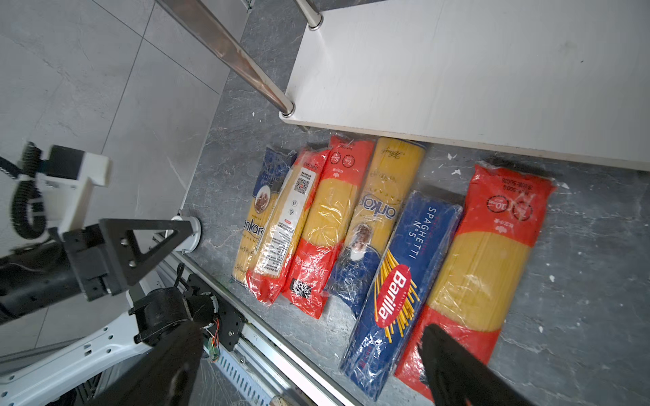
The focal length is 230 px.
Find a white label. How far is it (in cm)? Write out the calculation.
Position in the image: (274, 255)
Edge pixels: (266, 273), (304, 168)
Apparent size = √((304 − 266)² + (273 − 168)²) = 112 px
Real size ≈ 19.0 cm
Distance from the camera = focal length × real size ÷ apparent size = 230 × 19.0 ÷ 112 = 39.0 cm
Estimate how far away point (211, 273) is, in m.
0.54
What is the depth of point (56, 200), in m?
0.22
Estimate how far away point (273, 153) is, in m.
0.47
